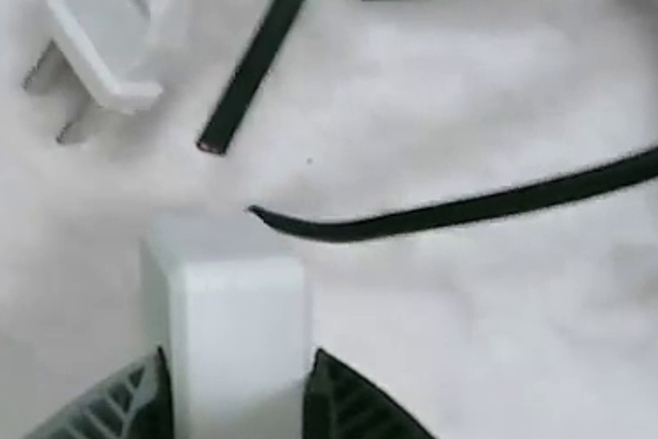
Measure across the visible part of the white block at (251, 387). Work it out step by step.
Actual size ≈ 1.9 cm
Edge pixels: (171, 394), (305, 384)
Size in pixels = √((305 − 171)² + (394 − 384)²) = 134 px
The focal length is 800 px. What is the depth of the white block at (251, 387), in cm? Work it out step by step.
Distance = focal length × actual size / size in pixels = 800 × 1.9 / 134 = 11.3 cm
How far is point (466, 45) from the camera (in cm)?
13.9
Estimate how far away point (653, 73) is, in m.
0.138
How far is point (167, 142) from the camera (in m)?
0.149
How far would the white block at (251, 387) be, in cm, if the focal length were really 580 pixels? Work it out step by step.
Distance = focal length × actual size / size in pixels = 580 × 1.9 / 134 = 8.2 cm
